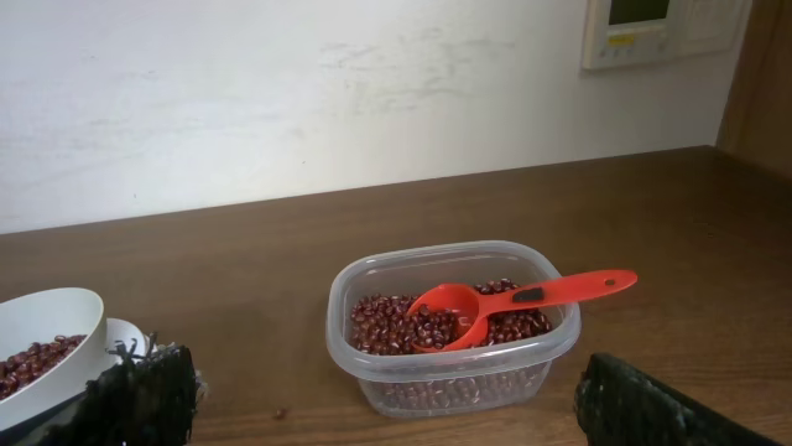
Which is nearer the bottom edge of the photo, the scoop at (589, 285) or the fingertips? the fingertips
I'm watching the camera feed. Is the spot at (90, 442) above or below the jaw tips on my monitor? below
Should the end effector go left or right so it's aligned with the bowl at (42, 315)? left
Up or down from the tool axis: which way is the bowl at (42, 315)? down
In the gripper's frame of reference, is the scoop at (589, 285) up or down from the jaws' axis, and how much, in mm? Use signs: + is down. 69
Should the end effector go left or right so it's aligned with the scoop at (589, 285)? right
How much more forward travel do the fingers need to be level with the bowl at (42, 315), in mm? 173
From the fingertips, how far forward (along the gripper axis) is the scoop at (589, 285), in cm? 14.0
